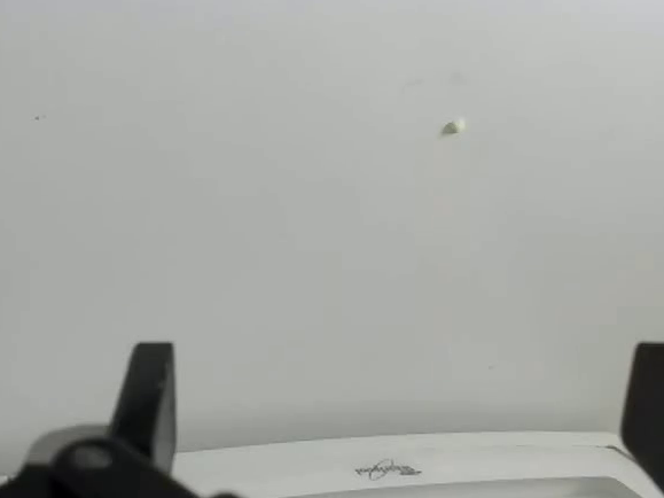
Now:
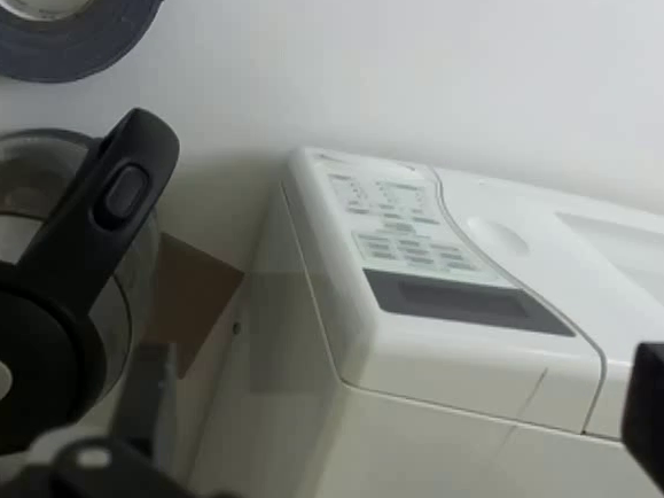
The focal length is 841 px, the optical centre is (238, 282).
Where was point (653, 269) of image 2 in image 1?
out of view
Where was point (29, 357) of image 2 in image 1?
out of view
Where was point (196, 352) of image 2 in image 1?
out of view
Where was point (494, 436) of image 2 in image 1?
out of view
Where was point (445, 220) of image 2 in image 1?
out of view
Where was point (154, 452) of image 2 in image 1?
on the gripper
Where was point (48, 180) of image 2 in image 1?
out of view
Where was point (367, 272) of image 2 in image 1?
out of view
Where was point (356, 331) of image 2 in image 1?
out of view
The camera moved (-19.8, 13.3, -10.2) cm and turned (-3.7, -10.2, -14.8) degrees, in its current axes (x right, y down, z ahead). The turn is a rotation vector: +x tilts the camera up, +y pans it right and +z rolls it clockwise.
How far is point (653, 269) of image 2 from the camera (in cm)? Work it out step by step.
Match in image 1: out of view, so can't triangulate
Depth by eye: about 54.8 cm
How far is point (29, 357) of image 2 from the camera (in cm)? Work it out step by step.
Match in image 1: out of view, so can't triangulate
Depth by eye: about 41.1 cm
